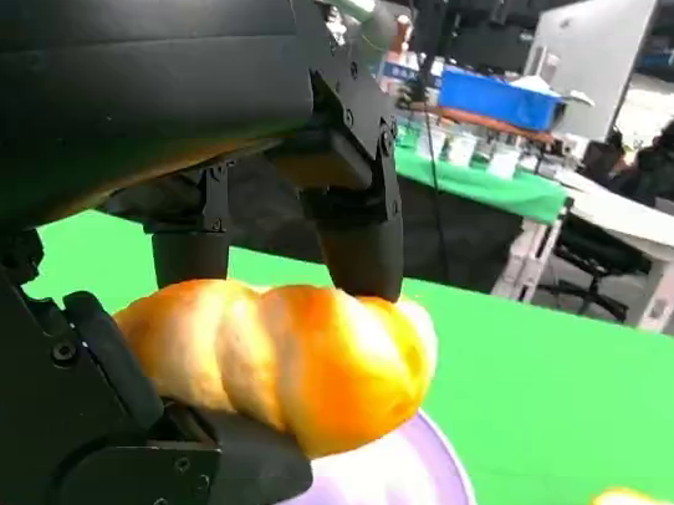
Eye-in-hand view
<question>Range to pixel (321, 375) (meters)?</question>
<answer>0.107 m</answer>
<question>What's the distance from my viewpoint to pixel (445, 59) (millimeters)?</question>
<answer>2360 mm</answer>
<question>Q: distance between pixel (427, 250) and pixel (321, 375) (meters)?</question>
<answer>0.898 m</answer>
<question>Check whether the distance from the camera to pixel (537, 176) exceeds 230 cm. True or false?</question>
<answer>false</answer>
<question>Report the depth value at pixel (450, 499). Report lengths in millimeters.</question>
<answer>205 mm</answer>
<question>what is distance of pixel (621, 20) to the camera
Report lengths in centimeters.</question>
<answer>120.1 cm</answer>
